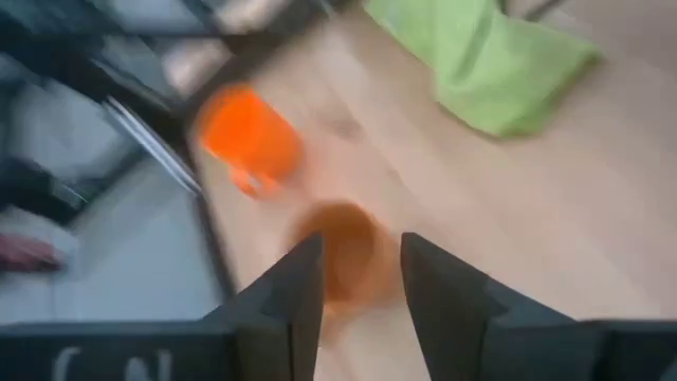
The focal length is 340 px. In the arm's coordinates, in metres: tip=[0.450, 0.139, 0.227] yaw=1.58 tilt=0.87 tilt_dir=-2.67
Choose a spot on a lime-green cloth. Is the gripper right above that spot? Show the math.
Lime-green cloth: at (481, 58)
Spot straight below the gripper: (478, 302)
Offset right in the picture ≈ 0.041 m
Offset up in the picture ≈ 0.228 m
Picture right, in the arm's axes = (cos(yaw), sin(yaw)) = (cos(1.58), sin(1.58)) = (-0.009, 1.000)
Picture up, in the arm's axes = (-sin(yaw), cos(yaw)) = (-1.000, -0.009)
Move = offset right * picture right + offset up * picture up = 0.041 * (-0.009, 1.000) + 0.228 * (-1.000, -0.009) = (-0.228, 0.039) m
Target = tip + move = (0.450, 0.139) + (-0.228, 0.039) = (0.222, 0.178) m
Length of the move = sqrt((-0.228)^2 + 0.039^2) = 0.231 m
Lined up (within 0.02 m)? 0.231 >= 0.02, so no
